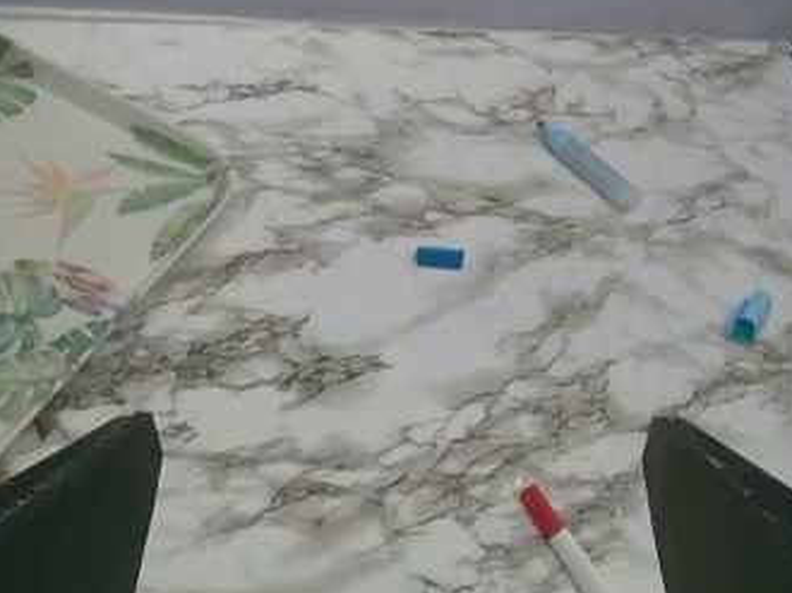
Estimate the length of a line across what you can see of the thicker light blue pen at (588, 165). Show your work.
True span ≈ 10.1 cm
Opposite edges: (539, 124), (636, 206)
Span in pixels = √((636 - 539)² + (206 - 124)²) = 127 px
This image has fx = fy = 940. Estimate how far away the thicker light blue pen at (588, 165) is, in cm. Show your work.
Depth = focal length · true span / span in pixels = 940 · 10.1 / 127 = 74.8 cm
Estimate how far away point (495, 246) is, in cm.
65.0
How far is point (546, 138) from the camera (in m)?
0.738
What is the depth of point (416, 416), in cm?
54.1
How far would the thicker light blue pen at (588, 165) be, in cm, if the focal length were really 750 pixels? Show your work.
Depth = focal length · true span / span in pixels = 750 · 10.1 / 127 = 59.6 cm
